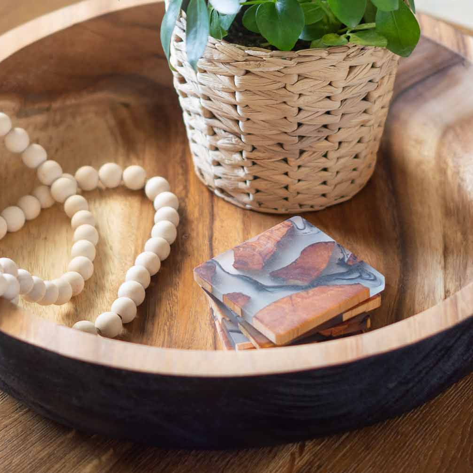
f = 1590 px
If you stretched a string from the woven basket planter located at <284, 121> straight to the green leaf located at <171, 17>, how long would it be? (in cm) 13.3 centimeters
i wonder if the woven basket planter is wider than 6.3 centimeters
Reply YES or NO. YES
